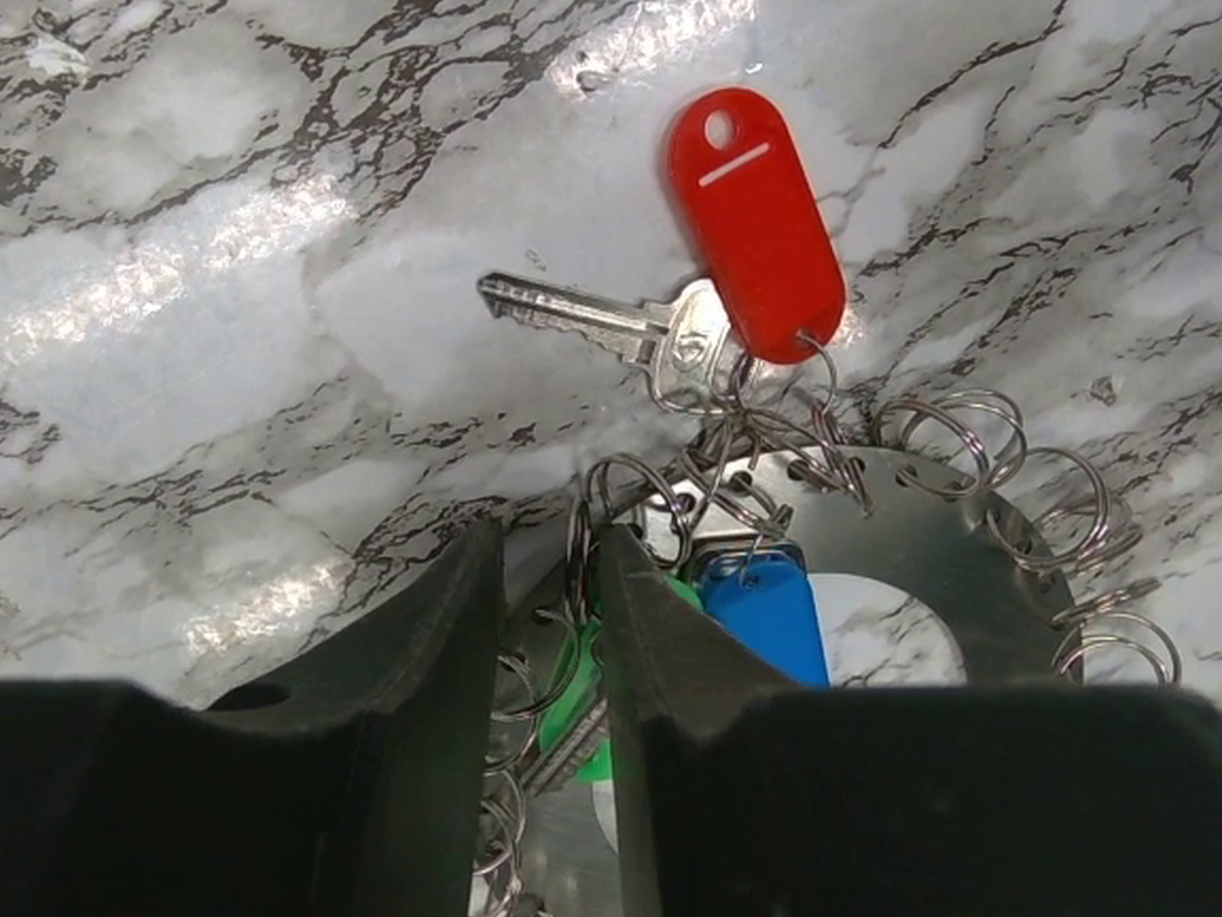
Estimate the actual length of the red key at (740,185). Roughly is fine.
5 centimetres

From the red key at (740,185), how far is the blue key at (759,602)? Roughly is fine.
8 centimetres

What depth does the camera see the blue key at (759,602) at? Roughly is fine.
16 centimetres

